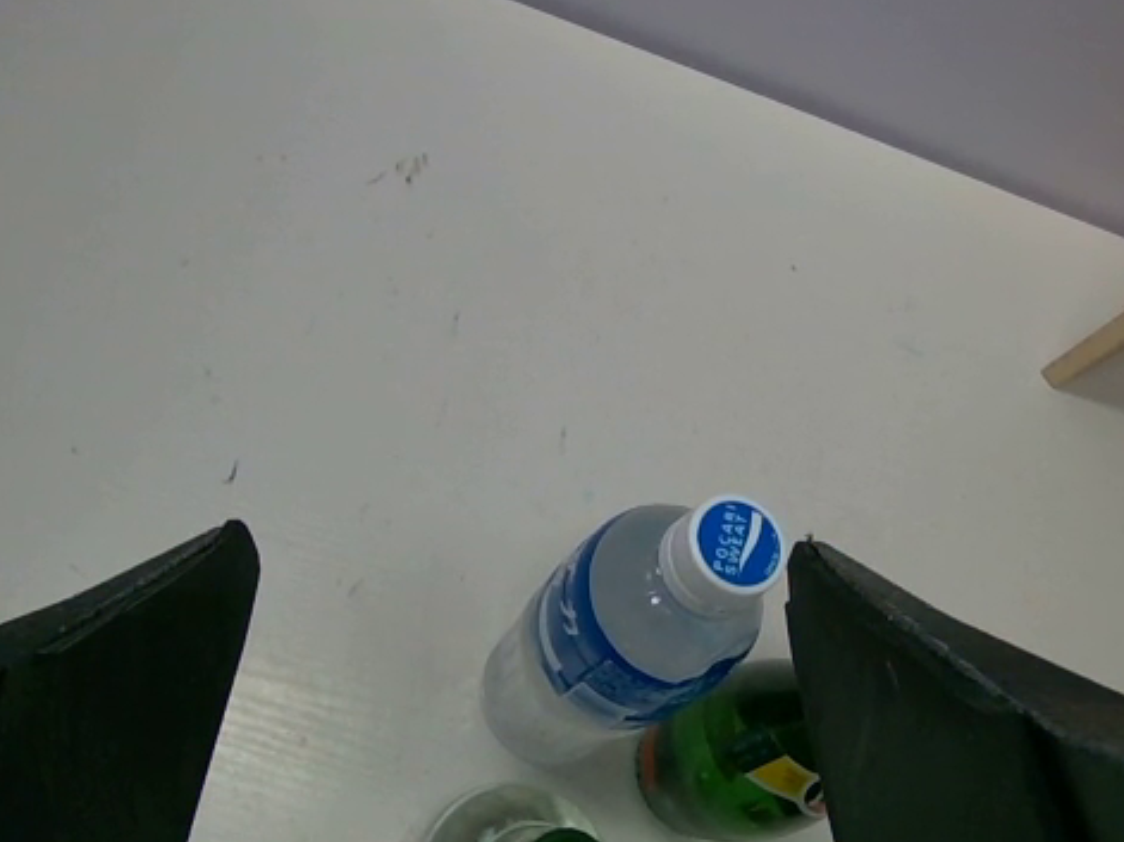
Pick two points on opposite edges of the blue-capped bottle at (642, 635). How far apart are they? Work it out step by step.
True span ≈ 5.8 cm
Edges: (567, 561), (701, 694)
Apparent span = √((701 - 567)² + (694 - 561)²) = 189 px
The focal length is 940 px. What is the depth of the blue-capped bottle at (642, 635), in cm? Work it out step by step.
Distance from the camera = focal length × true span / apparent span = 940 × 5.8 / 189 = 28.8 cm
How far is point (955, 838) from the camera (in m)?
0.09
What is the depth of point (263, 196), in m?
0.51
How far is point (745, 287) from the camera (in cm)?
57.3
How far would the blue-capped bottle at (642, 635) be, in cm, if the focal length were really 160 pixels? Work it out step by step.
Distance from the camera = focal length × true span / apparent span = 160 × 5.8 / 189 = 4.9 cm
